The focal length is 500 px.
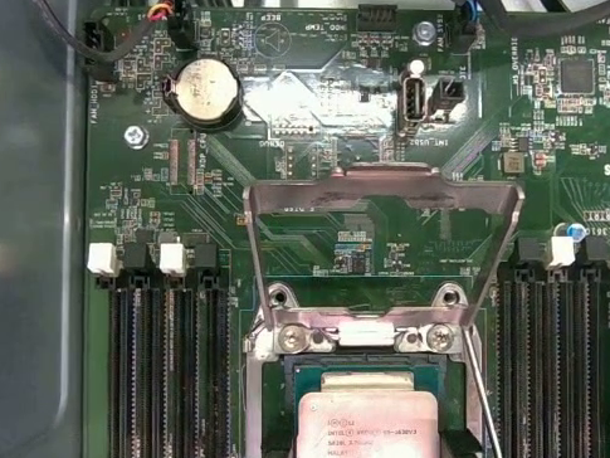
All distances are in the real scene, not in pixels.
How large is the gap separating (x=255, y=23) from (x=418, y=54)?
0.183 feet

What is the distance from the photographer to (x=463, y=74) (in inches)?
6.62

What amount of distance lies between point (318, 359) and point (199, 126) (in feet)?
0.281

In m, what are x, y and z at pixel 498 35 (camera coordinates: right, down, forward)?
(0.066, -0.066, 0.169)

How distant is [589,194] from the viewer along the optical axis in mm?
162

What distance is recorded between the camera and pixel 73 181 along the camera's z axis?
0.165 metres

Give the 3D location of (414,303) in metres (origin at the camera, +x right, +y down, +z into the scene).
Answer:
(0.036, 0.025, 0.162)

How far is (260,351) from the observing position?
16.0cm

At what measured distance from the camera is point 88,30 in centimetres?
16.5

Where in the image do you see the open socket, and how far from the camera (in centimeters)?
(366, 365), 15.5 centimeters

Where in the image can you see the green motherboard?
(317, 88)

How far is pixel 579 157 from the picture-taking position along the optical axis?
0.164 meters

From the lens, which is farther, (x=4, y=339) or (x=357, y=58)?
(x=357, y=58)

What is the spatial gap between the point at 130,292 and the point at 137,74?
7.2 cm

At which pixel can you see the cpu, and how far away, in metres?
[369, 453], 0.147 metres

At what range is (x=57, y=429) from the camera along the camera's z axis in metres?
0.152

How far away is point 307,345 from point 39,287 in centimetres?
8.0

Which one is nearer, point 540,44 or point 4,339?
point 4,339

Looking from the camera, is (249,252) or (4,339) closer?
(4,339)

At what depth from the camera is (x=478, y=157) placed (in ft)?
0.542
